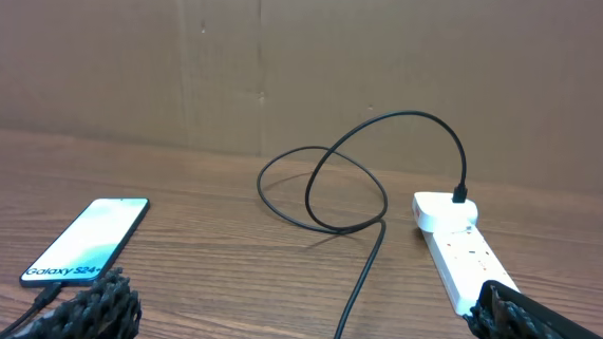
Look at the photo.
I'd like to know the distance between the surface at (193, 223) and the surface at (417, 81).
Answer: Around 40.3cm, point to point.
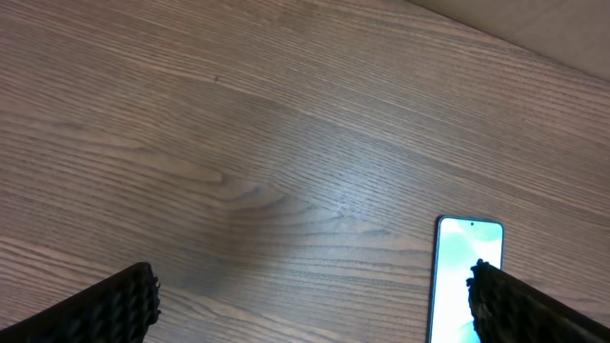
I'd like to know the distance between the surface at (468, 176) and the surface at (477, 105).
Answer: Around 8.4cm, point to point.
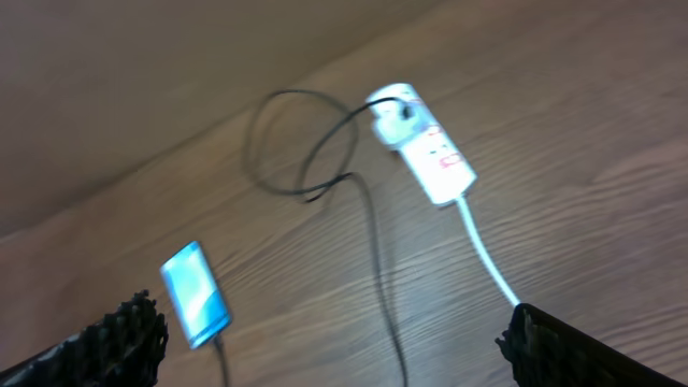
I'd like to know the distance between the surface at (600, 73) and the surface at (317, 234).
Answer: Around 45.9cm, point to point.
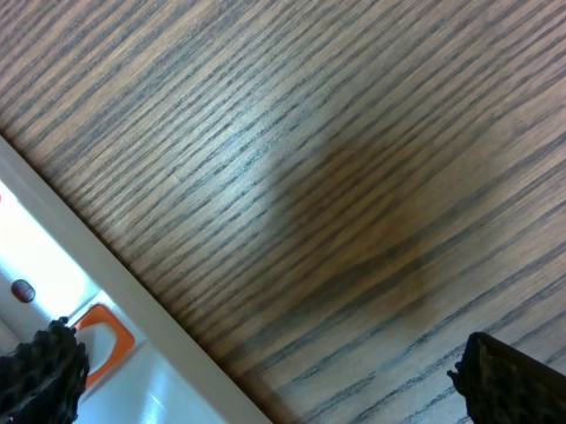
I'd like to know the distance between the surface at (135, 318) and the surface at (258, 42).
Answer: Around 8.7cm, point to point.
